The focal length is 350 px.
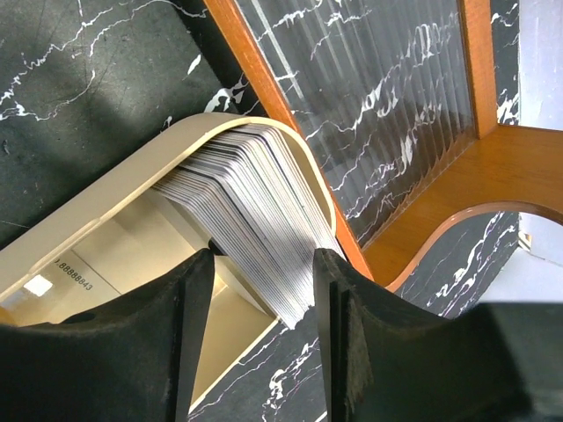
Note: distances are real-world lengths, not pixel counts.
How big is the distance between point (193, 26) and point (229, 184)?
0.078 metres

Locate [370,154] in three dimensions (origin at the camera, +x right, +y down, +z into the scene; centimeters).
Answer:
(6.3, -4.3, 24.5)

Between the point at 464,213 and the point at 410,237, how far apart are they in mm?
43

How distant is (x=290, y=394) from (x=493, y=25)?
0.352 m

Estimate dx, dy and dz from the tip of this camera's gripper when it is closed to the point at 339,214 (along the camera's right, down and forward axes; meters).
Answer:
(0.042, -0.017, 0.059)

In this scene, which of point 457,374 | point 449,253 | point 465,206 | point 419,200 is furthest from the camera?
point 449,253

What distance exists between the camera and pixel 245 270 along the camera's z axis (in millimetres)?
142

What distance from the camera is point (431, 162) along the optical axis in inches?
11.49

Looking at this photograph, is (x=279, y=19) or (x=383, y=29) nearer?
(x=279, y=19)

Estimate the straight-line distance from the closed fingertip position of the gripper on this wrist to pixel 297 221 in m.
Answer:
0.020

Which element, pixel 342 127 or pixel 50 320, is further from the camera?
pixel 342 127

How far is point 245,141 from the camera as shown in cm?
12.7

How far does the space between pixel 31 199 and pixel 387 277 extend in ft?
0.694

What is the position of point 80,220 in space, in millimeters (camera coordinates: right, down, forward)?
(-69, 2, 117)

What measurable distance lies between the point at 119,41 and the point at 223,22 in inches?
1.69

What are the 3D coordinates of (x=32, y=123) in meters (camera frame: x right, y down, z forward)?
(-0.093, -0.034, 0.127)

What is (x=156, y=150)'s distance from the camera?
137 mm

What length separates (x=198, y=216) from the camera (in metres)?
0.122

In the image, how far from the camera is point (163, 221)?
0.552ft

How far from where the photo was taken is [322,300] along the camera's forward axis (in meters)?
0.126

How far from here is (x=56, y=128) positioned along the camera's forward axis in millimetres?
132

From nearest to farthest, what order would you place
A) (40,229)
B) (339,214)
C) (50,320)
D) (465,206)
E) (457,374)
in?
(457,374) → (40,229) → (50,320) → (339,214) → (465,206)

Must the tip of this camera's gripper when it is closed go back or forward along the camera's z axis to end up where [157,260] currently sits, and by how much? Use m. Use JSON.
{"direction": "forward", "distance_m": 0.024}

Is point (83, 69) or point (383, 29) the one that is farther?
point (383, 29)

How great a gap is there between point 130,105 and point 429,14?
0.207m

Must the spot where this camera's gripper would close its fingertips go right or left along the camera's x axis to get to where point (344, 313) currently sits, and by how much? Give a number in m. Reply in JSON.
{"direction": "right", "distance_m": 0.024}

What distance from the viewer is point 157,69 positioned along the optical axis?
147 mm
